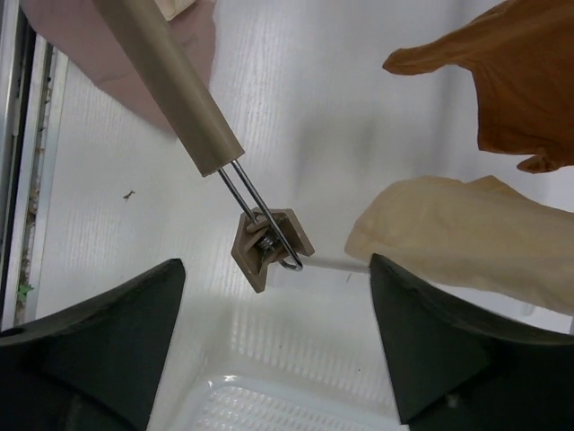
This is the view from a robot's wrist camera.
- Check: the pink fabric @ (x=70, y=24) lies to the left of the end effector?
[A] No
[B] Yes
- [B]
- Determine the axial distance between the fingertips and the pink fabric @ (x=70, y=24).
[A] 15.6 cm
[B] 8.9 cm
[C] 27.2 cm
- [C]
